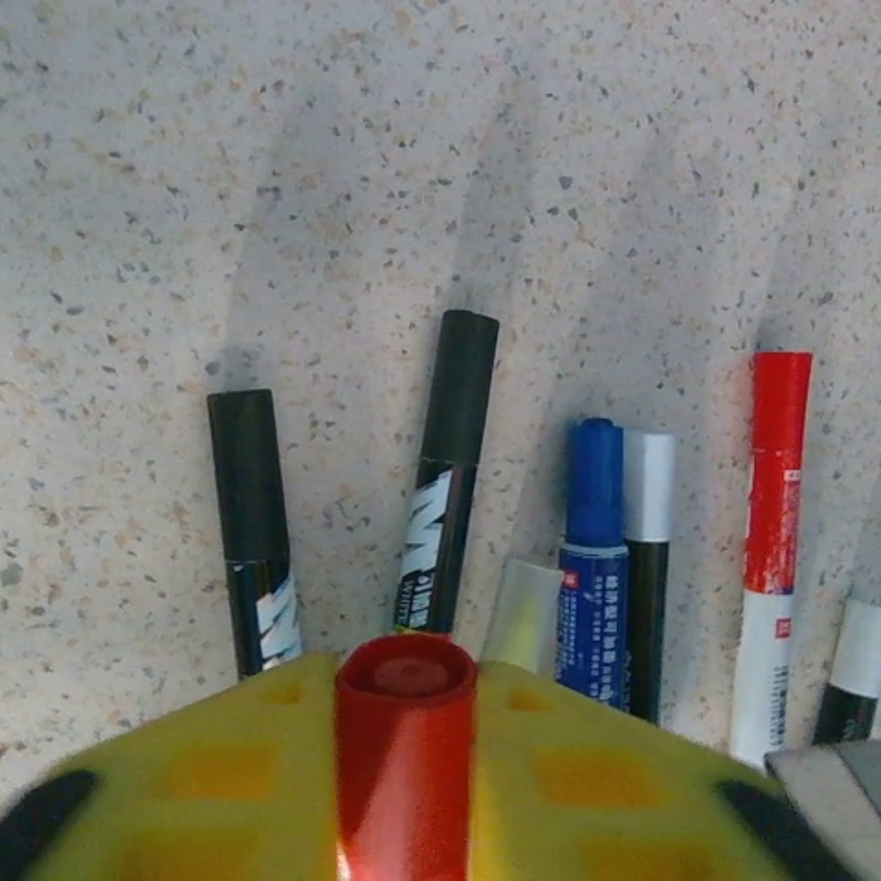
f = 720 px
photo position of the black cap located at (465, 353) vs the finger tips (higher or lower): higher
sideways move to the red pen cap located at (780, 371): right: 115 mm
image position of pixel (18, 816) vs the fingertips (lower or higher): lower
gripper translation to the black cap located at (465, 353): right: 14 mm, up: 11 mm and forward: 101 mm
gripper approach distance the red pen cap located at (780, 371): 139 mm
